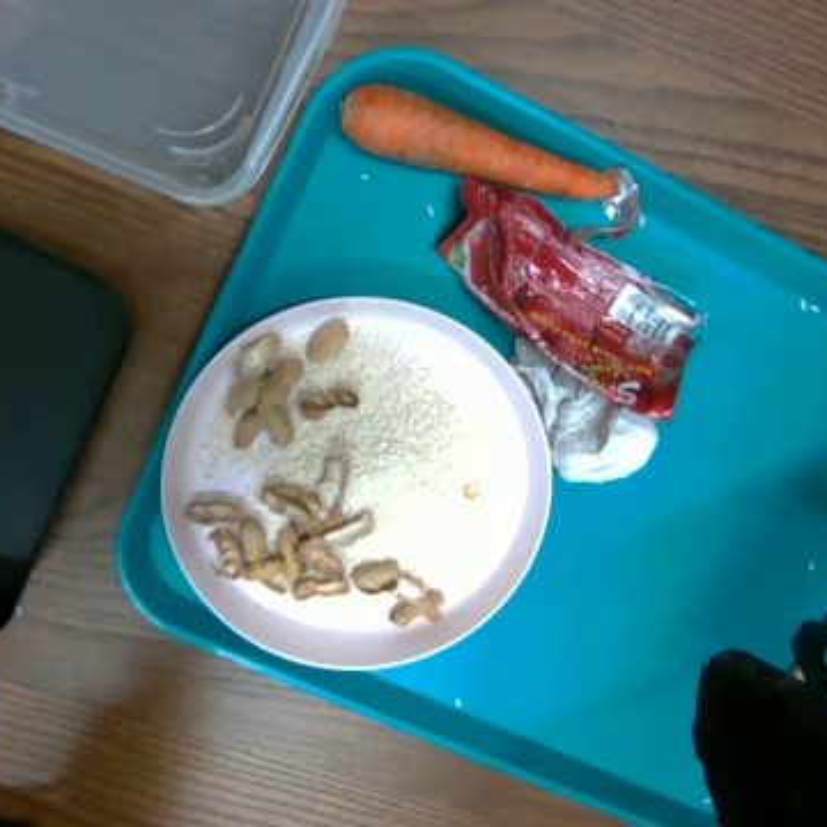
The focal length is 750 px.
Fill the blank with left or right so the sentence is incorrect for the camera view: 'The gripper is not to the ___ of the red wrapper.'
Left.
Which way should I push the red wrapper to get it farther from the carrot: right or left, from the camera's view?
Right.
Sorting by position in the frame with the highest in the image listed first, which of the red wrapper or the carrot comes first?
The carrot.
